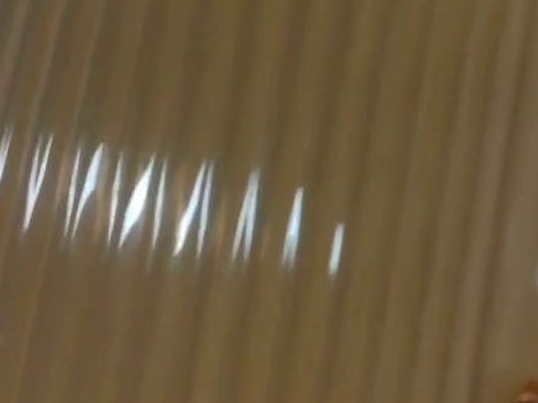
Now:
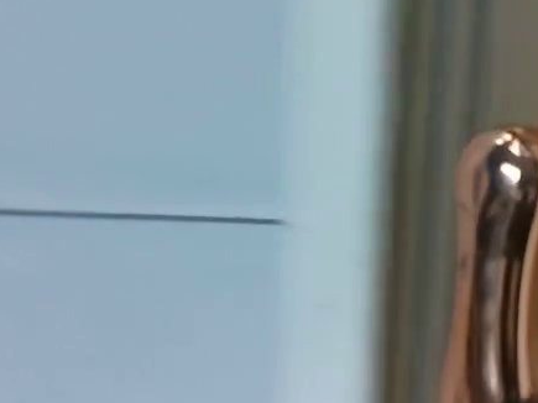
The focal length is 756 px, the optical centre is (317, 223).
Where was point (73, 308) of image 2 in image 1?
out of view
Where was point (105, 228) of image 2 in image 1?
out of view
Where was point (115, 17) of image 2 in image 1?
out of view
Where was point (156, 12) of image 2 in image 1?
out of view
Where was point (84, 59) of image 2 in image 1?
out of view
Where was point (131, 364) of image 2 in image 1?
out of view
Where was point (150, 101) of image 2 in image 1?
out of view
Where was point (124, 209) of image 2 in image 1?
out of view
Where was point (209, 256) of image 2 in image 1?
out of view
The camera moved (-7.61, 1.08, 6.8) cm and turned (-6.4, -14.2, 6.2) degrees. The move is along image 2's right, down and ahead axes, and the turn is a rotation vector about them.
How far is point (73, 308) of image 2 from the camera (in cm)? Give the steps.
Match in image 1: out of view, so can't triangulate
Depth by eye ~ 39.9 cm
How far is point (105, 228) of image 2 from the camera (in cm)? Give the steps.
Match in image 1: out of view, so can't triangulate
Depth by eye ~ 39.8 cm
